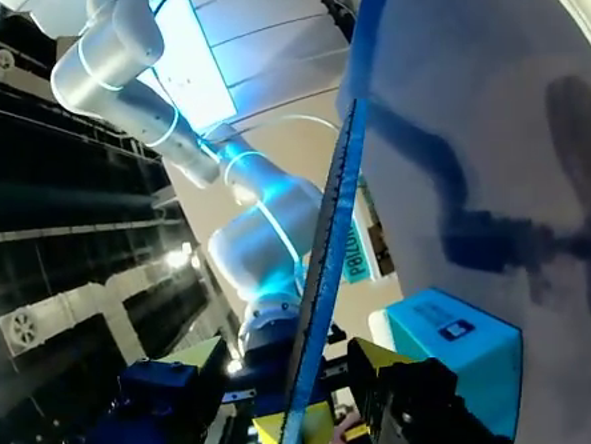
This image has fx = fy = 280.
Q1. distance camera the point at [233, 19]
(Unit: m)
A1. 2.03 m from the camera.

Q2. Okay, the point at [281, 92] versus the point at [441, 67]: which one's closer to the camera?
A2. Looks like the point at [441, 67].

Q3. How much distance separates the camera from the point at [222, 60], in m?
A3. Depth: 2.07 m.

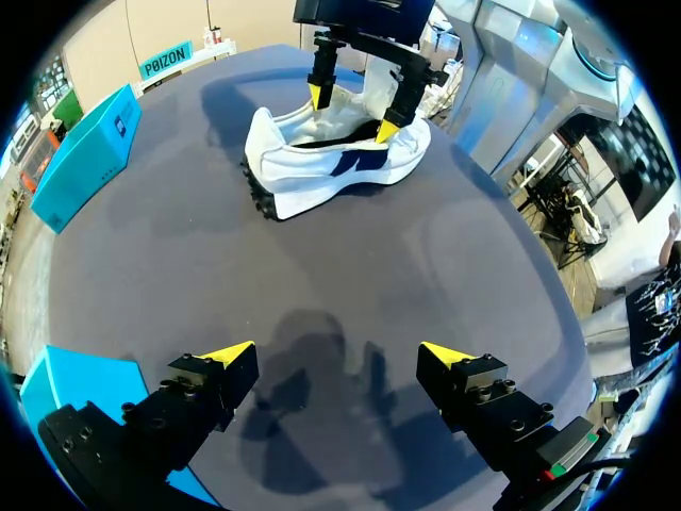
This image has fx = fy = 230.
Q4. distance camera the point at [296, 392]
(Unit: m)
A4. 0.19 m from the camera.

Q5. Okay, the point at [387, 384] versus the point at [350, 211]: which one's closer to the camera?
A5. Looks like the point at [387, 384].

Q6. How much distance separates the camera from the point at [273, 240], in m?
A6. Depth: 0.25 m.

